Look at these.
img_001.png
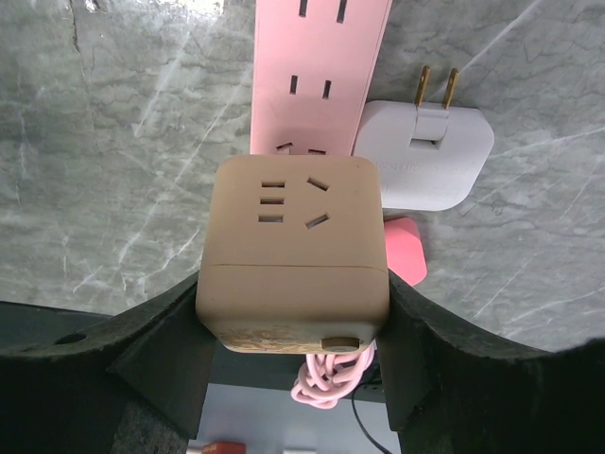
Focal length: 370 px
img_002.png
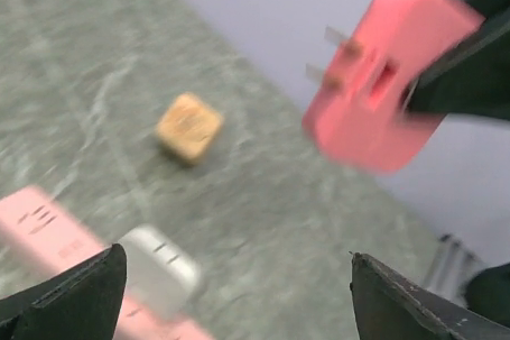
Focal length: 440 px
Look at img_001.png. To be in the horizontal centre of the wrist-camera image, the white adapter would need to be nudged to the left.
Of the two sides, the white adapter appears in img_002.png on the left.
